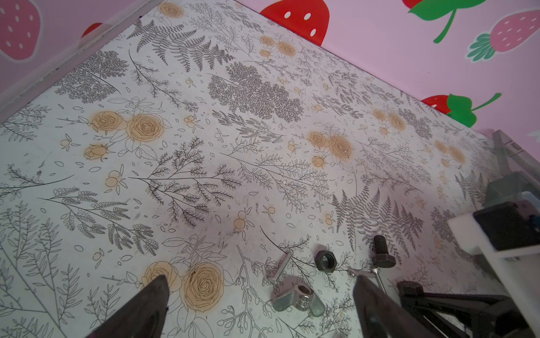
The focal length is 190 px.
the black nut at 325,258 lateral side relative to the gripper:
Right.
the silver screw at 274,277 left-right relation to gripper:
Right.
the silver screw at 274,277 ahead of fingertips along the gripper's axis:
6.9 cm.
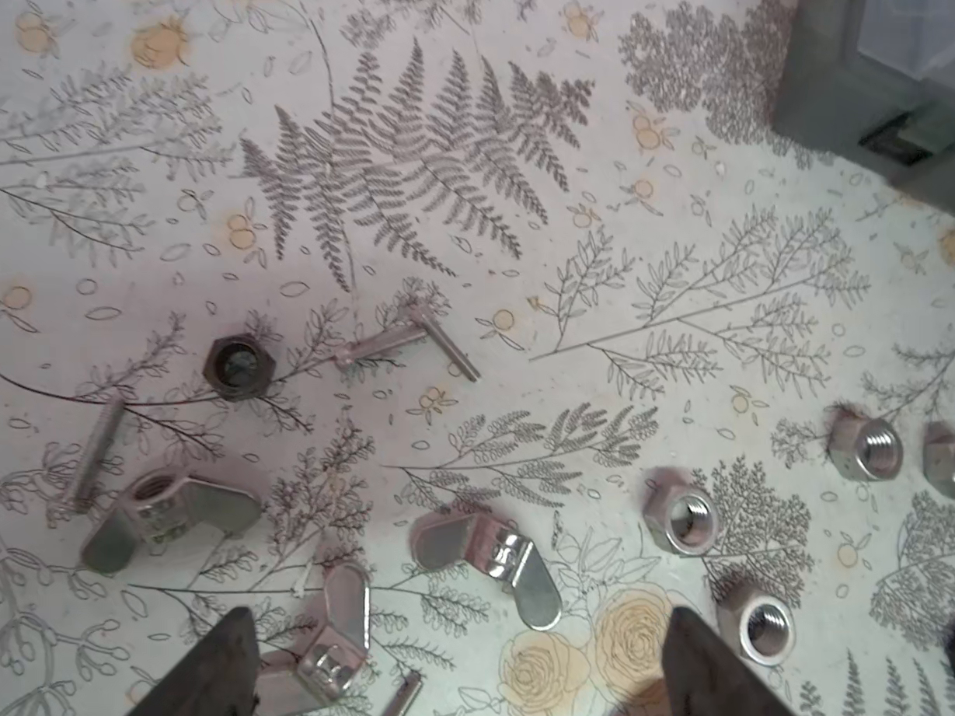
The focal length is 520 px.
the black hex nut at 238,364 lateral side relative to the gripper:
Left.
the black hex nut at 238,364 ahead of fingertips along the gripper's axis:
10.3 cm.
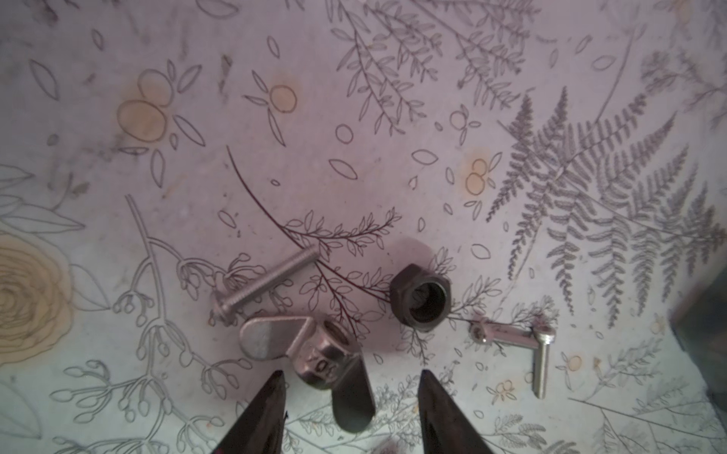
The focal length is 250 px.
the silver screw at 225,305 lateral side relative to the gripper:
Left.
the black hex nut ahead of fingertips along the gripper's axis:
1.6 cm.
